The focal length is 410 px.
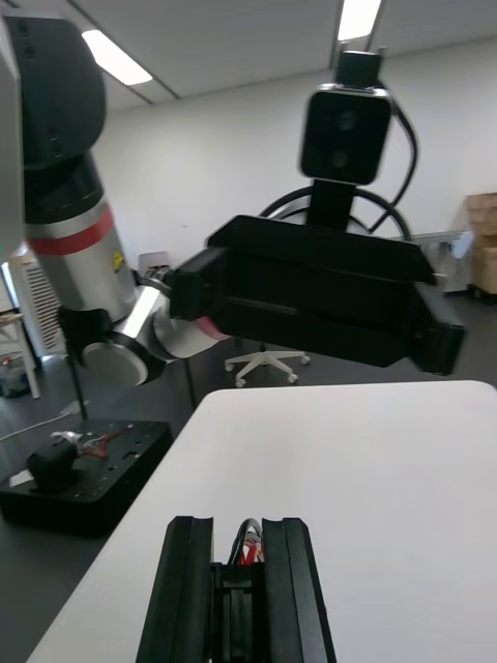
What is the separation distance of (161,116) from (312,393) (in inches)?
209.81

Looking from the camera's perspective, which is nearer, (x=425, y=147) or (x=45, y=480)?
(x=45, y=480)

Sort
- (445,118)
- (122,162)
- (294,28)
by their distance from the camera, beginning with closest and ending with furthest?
(294,28), (445,118), (122,162)

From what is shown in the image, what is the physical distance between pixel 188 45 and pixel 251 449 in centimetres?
438.6

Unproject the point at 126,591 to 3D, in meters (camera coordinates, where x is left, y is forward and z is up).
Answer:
(0.154, 0.536, -0.344)

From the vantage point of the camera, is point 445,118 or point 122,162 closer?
point 445,118

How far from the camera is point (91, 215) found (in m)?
0.350

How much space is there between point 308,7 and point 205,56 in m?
1.182

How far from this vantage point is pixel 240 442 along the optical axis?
88.7 cm

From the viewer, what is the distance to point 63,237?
0.343m

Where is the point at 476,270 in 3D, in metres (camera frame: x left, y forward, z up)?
(-2.806, 4.842, 0.740)

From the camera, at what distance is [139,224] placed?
5.706m

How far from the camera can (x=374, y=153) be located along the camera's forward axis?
20.7 cm

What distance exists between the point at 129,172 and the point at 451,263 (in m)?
4.399

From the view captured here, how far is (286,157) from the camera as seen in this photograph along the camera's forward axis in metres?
5.108

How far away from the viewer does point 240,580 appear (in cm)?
9.0

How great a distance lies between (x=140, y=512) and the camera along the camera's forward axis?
0.695 metres
